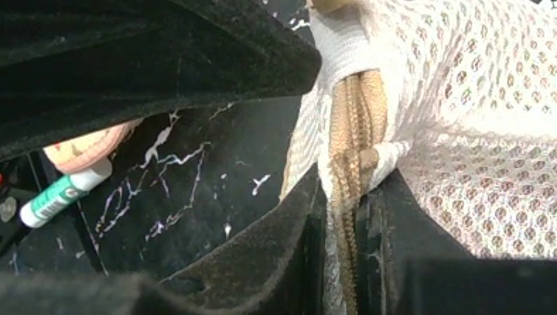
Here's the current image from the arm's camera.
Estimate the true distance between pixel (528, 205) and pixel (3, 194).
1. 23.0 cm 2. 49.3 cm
2
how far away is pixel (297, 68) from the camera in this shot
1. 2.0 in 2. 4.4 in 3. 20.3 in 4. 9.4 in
2
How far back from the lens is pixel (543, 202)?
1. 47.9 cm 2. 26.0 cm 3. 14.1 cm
3
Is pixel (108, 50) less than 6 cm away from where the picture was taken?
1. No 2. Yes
1
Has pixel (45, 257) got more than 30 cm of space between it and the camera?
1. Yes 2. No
1
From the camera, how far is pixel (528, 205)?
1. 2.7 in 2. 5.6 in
2
